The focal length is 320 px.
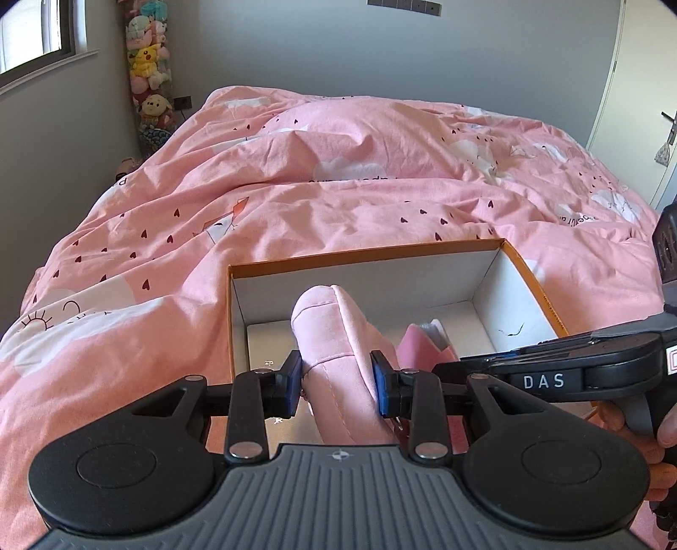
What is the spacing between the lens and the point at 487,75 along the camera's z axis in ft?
5.103

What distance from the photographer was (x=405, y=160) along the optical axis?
1.886 feet

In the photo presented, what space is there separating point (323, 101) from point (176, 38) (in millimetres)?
1559

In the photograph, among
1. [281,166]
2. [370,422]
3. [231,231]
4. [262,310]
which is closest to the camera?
[370,422]

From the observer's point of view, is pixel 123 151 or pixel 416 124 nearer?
pixel 416 124

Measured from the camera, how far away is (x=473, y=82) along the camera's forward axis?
1.600m

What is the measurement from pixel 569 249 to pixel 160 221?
2.045 ft

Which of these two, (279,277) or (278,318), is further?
(278,318)

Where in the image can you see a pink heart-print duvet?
(381, 203)

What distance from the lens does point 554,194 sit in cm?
63.6

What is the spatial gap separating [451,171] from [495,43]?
1.700 metres

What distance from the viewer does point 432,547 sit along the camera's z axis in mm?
36

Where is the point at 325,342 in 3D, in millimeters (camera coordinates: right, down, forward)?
(-7, 27, 141)

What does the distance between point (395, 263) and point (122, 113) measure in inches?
75.84

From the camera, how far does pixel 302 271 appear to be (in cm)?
28.5

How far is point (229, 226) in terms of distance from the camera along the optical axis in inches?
17.24

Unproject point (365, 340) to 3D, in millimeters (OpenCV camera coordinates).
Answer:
(12, 26, 143)

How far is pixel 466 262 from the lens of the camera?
1.099ft
